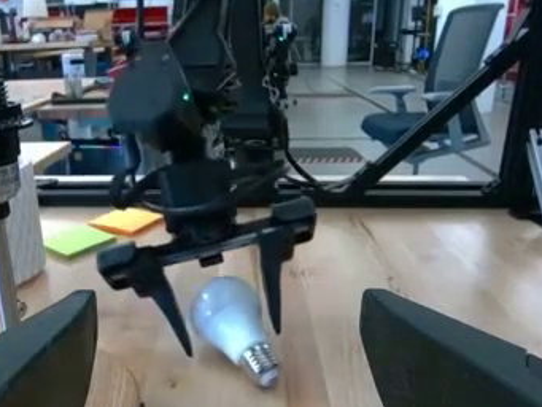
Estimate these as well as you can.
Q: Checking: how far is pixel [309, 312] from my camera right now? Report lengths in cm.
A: 48.3 centimetres or so.
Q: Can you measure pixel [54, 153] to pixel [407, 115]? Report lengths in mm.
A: Roughly 2333 millimetres in a straight line.
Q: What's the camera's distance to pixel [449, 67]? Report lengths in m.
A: Depth: 2.934 metres.
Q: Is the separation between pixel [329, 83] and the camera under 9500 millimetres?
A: Yes.
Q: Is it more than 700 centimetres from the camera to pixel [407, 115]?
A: No.
